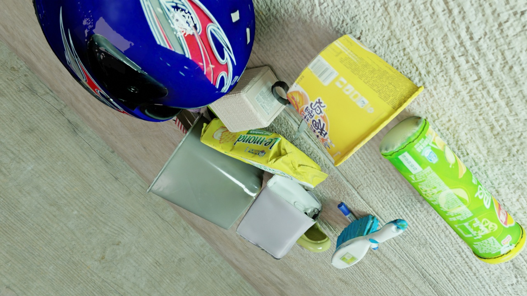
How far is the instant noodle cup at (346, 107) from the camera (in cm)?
46.5
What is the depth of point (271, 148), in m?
0.74
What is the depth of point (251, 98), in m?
0.63
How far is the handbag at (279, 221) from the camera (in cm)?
93.1
